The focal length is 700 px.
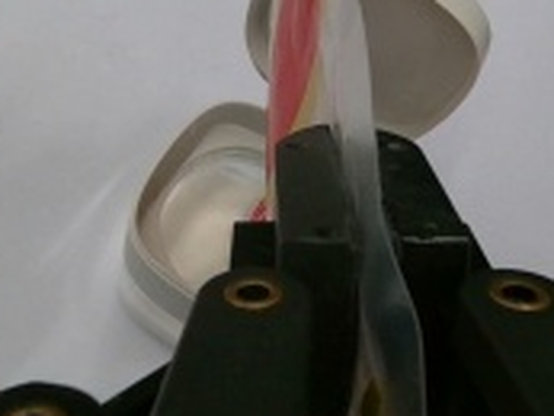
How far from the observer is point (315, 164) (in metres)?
0.101

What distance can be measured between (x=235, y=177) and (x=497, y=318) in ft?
0.666

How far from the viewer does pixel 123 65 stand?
0.357m

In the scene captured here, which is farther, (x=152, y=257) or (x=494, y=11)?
(x=494, y=11)

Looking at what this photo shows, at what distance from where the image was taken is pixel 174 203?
249 millimetres

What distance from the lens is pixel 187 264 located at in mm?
238

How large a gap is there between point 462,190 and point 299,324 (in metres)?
0.321

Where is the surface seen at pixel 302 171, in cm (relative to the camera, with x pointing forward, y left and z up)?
(10.0, -0.4, 0.5)

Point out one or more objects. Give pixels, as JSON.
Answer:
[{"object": "open box", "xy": [212, 225]}]

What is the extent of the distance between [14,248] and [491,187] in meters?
0.247

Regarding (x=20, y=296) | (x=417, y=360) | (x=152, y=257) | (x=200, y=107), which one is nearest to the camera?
(x=417, y=360)

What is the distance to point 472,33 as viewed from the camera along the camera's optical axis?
195 millimetres

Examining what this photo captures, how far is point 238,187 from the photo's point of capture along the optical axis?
0.270 m

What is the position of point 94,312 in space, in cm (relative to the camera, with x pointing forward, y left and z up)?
(31.6, 8.2, -4.7)

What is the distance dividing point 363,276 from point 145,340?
24.5cm

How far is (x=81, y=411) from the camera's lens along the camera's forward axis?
0.062 meters

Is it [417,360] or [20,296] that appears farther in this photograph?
[20,296]

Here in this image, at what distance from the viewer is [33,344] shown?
1.002 ft
